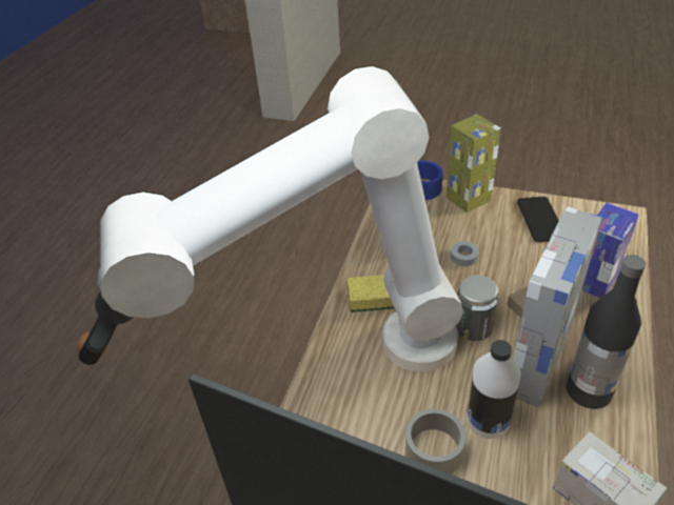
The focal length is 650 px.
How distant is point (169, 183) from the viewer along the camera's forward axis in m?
2.750

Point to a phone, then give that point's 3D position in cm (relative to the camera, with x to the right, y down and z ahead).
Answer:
(538,217), at (44.3, -7.8, 142.0)

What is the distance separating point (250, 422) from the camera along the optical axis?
0.643 meters

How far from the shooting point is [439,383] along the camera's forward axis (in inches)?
44.24

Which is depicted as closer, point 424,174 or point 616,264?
point 616,264

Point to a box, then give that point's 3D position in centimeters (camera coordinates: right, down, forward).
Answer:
(472, 162), at (28.5, -18.9, 136.2)

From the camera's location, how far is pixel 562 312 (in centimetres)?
91.8

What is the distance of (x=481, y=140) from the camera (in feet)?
4.392

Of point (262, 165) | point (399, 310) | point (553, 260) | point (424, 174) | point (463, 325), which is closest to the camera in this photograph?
point (262, 165)

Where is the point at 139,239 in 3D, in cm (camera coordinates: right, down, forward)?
(-22.0, -1.5, 73.1)

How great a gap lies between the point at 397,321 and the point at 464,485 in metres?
0.646

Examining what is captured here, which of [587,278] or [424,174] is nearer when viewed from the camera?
[587,278]

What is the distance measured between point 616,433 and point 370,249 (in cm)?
59.5

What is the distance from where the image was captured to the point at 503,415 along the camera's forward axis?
3.272 feet

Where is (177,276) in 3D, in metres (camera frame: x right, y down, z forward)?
(-0.182, 0.027, 0.749)

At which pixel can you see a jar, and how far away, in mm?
[477,307], 1124 mm

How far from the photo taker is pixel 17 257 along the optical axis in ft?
8.058

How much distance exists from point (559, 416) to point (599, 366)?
0.121 m

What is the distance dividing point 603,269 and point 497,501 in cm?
78.1

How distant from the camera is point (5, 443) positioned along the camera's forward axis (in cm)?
186.8
